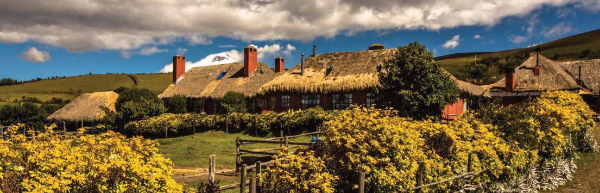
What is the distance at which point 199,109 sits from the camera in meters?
36.7

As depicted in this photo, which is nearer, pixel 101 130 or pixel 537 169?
pixel 537 169

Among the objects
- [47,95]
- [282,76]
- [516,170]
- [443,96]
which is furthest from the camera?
[47,95]

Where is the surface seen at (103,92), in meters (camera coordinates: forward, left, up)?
(42.72, 22.72, 0.44)

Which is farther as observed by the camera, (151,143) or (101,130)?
(101,130)

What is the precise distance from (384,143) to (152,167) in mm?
4750

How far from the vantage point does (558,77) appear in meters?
30.7

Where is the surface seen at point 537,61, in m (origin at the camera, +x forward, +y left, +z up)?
(32.88, -21.11, 3.09)

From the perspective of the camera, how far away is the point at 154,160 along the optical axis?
582 centimetres

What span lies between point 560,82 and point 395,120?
28.6 metres

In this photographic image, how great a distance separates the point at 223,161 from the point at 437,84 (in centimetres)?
1187

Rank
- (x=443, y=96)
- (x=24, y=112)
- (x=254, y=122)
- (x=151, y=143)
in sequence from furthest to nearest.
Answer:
(x=24, y=112)
(x=254, y=122)
(x=443, y=96)
(x=151, y=143)

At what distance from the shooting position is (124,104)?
32.3m

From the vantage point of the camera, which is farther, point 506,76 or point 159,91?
point 159,91

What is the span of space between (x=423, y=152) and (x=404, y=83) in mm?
10973

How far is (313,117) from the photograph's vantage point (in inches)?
919

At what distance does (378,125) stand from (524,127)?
6.97 m

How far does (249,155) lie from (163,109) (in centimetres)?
1838

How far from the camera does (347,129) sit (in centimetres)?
830

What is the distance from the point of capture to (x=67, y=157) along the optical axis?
5328mm

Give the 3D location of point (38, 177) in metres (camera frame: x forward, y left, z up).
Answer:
(5.03, 3.56, -1.10)

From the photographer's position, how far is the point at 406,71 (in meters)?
19.7

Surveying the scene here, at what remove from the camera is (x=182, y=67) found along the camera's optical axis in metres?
45.8
